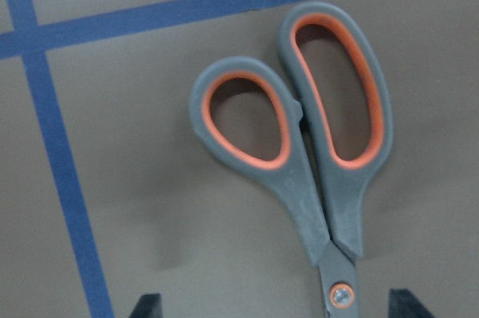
### From the wrist cam's point of view, where is the handle seen at [345, 178] relative to the gripper's aim, horizontally and vertically? (in inches) Digits only. Count left and up as positive.
(-1.1, +2.1)

### How much distance separates the camera from the scissors? (in inches) Digits only.
6.2

### The scissors is the target. How far do I shift sideways and vertically to align? (in inches) Digits only. Use signs: + is left and up.
(-1.0, +1.0)

